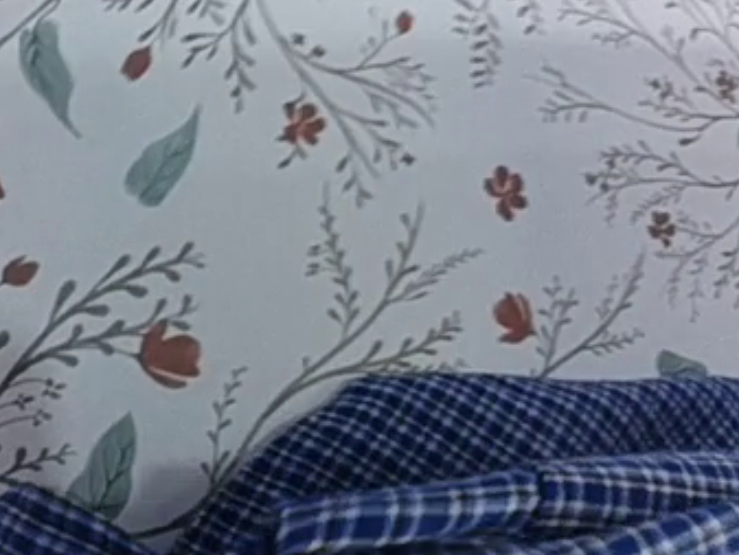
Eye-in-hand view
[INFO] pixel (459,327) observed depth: 0.220 meters
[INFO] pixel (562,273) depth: 0.241 meters
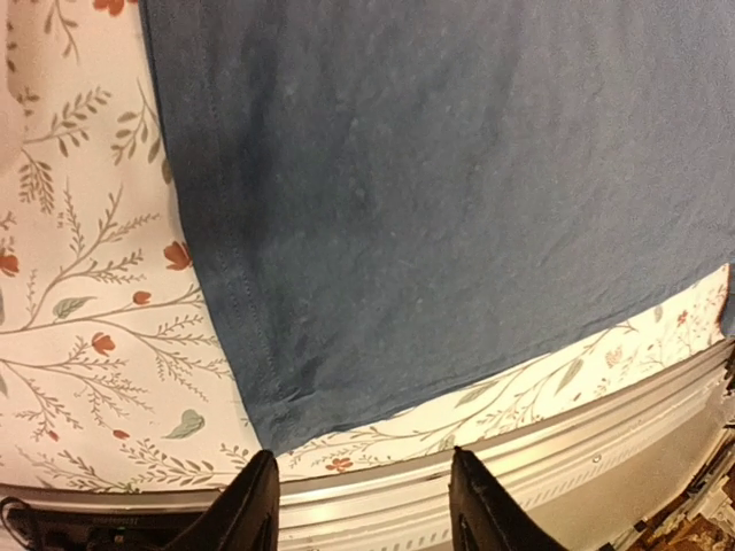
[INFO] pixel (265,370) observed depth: 0.171 meters
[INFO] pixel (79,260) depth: 0.129 meters
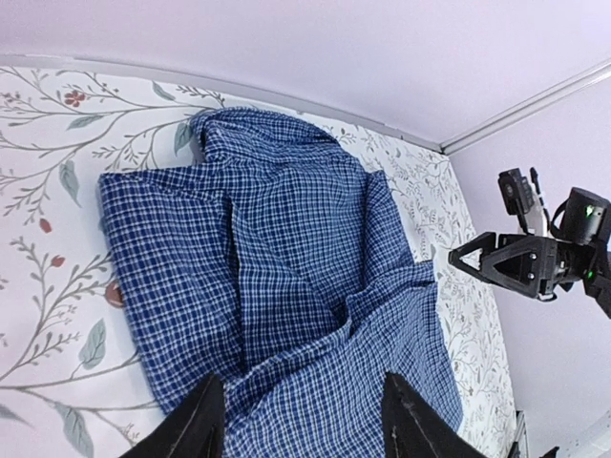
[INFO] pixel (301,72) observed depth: 0.342 meters
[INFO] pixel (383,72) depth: 0.384 meters
